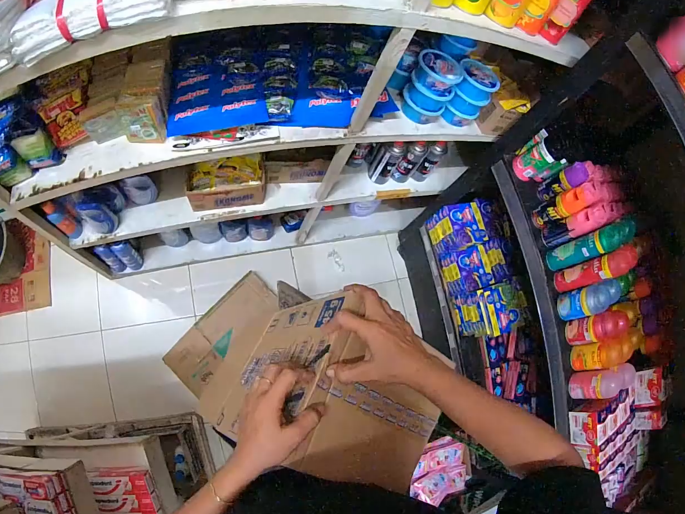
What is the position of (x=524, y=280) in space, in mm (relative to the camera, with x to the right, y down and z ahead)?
(626, 75, 1059)

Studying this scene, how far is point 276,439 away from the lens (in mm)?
310

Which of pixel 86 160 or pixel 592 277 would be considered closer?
pixel 86 160

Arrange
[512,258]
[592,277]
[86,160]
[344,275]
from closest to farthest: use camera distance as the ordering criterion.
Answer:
[86,160]
[592,277]
[512,258]
[344,275]

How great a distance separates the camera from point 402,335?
14.98 inches

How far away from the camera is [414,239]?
4.609 feet

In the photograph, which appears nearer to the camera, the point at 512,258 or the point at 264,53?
the point at 264,53

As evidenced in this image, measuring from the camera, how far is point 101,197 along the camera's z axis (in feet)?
2.432

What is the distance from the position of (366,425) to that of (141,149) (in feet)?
2.044

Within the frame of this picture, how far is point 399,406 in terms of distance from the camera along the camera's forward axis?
441 mm

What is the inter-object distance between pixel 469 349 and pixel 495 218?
464 mm

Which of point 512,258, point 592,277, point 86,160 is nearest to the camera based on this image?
point 86,160

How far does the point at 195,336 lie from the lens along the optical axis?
115.3 cm

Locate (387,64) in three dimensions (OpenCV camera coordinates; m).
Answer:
(0.080, -0.316, 0.501)

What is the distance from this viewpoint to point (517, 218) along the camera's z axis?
0.780 metres

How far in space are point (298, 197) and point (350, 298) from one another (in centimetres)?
60.0

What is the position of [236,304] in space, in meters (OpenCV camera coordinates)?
(-0.390, 0.174, 1.219)

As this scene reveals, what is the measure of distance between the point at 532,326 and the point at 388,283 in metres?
0.613

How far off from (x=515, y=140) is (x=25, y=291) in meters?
2.059

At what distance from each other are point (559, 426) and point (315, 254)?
3.522ft

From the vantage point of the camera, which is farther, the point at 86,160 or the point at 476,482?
the point at 476,482

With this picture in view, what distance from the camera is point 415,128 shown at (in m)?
0.726

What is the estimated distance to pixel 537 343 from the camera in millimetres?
1063
